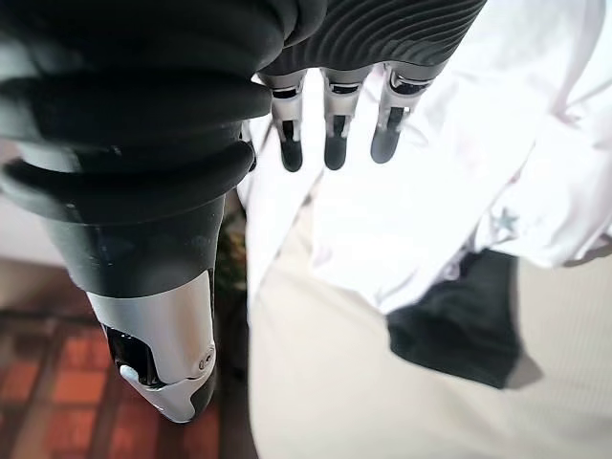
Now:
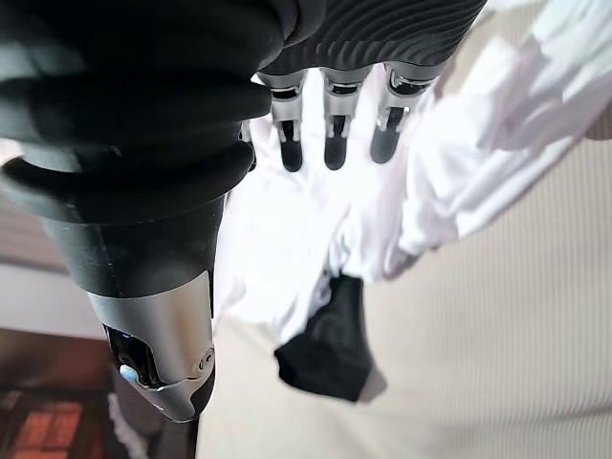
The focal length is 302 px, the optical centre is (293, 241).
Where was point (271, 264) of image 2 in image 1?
[379, 229]
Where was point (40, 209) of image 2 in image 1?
on the gripper
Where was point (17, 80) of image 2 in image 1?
on the gripper
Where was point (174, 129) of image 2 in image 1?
on the gripper
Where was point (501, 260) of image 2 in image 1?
out of view
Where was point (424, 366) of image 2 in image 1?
[594, 361]
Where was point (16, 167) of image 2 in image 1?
on the gripper
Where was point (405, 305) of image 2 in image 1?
[585, 295]
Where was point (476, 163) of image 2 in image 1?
out of view
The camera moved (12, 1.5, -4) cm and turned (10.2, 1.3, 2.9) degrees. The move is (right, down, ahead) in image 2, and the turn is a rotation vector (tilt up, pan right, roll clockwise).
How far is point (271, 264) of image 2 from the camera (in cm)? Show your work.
In image 1: (379, 229)
Lens distortion: small
Without the rotation = (379, 229) rotated by (-10.2, -1.3, -2.9) degrees = (373, 279)
Parallax in x = 373 − 271 = 102 px
Pixels from centre = 373 − 293 = 80 px
Depth = (focal length × move right − pixels from centre × move ahead) / parallax = (302 × 12 − 80 × (-4)) / 102 = (3624 − (-320)) / 102 = 3944 / 102 = 38.7 cm
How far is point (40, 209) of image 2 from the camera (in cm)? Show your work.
In image 1: it moves with the camera, so can't triangulate
Depth by eye ≈ 5.3 cm
